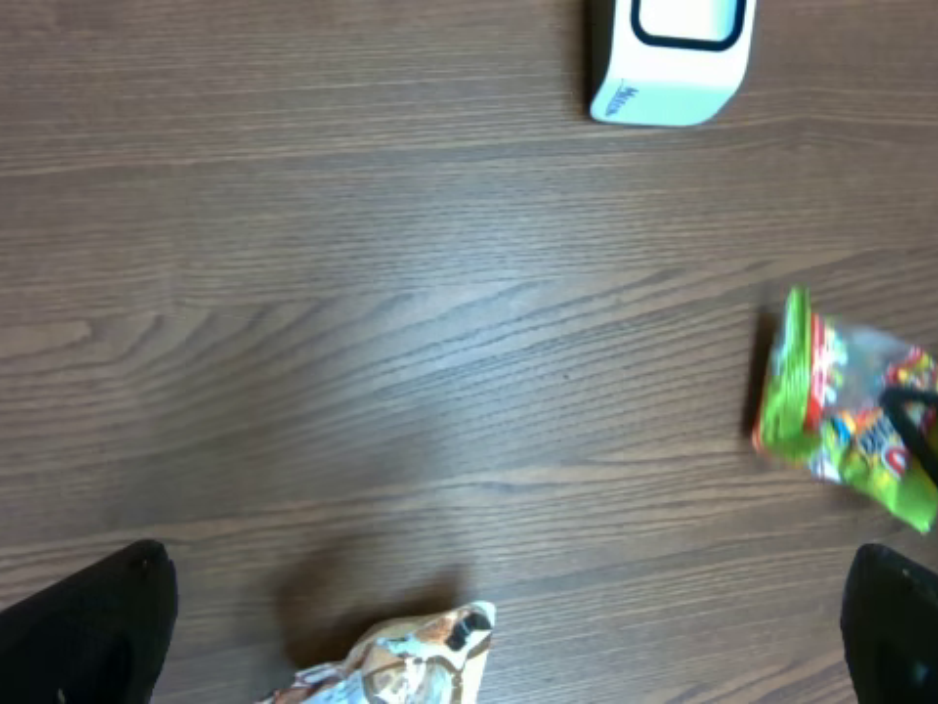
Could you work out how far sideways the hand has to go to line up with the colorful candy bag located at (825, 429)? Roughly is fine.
22 centimetres to the right
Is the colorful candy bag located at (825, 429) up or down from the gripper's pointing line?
down
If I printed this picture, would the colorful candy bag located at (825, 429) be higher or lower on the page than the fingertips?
higher
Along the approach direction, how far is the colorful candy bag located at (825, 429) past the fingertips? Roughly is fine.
30 centimetres
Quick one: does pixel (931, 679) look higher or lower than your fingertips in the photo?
lower
